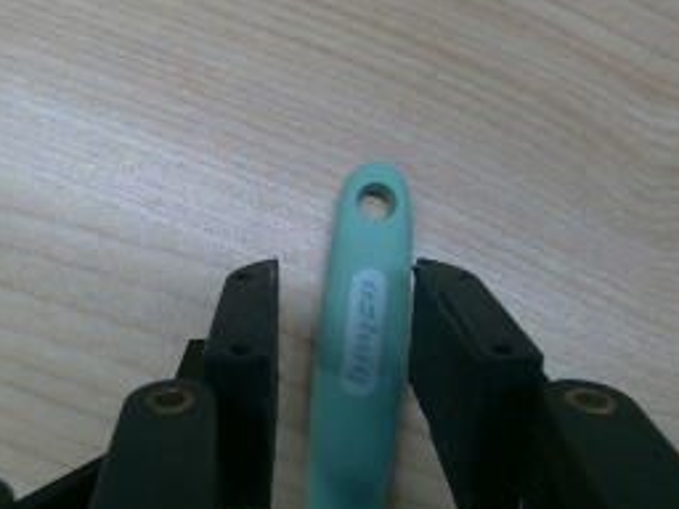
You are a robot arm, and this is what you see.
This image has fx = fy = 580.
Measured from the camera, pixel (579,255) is 4.9 inches away.
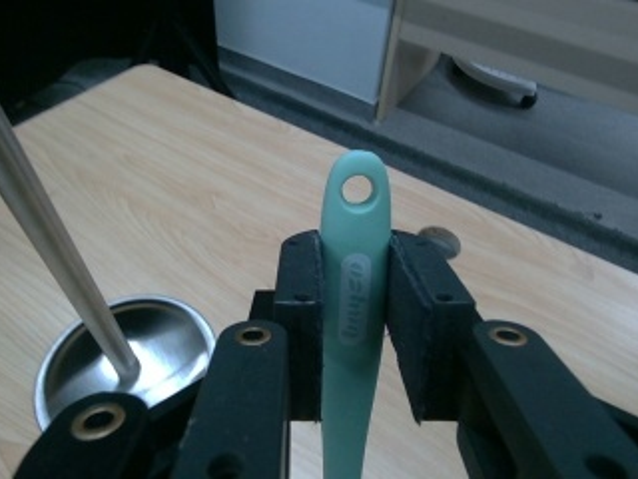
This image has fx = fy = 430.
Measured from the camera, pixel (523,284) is 17.7 inches away.
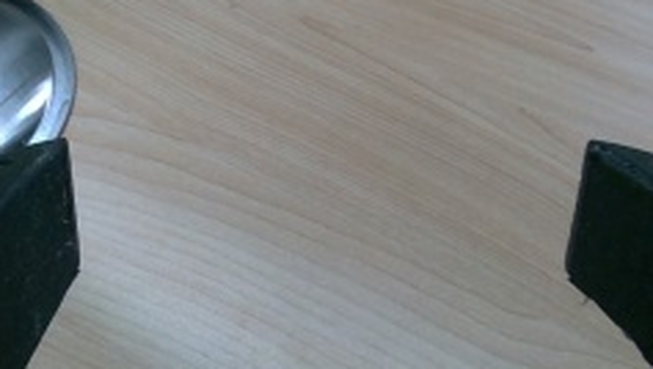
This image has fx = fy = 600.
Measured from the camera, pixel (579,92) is 12.0 inches away.
